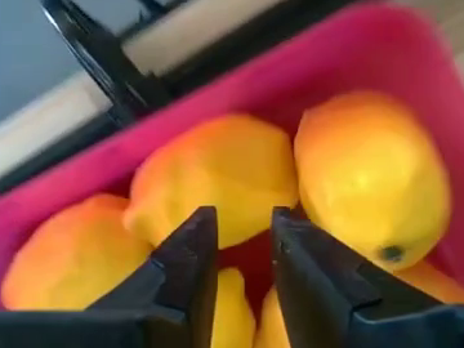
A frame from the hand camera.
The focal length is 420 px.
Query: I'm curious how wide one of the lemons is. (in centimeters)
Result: 4.3 centimeters
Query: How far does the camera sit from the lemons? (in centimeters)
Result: 12.4 centimeters
